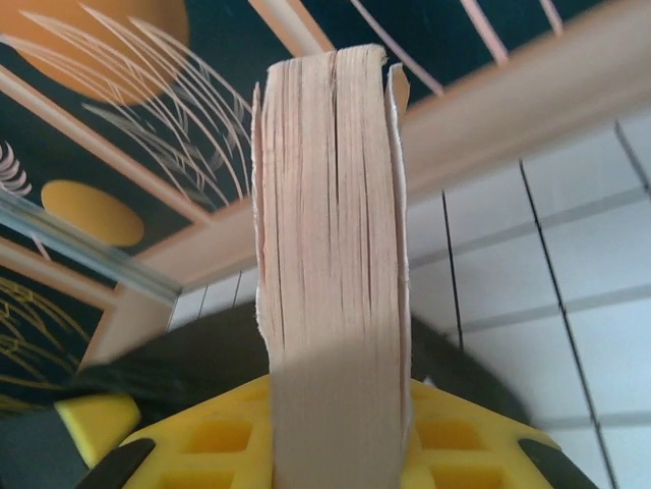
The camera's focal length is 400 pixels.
farther one between the spot at pixel (246, 18) and the book at (331, 255): the spot at pixel (246, 18)
the spot at pixel (434, 218) vs the spot at pixel (185, 456) depth delta: 18.4 inches
distance from camera to the spot at pixel (33, 87): 20.2 inches
the spot at pixel (319, 122) vs the spot at pixel (585, 395) nearer: the spot at pixel (319, 122)
camera depth of the spot at pixel (524, 274): 16.3 inches
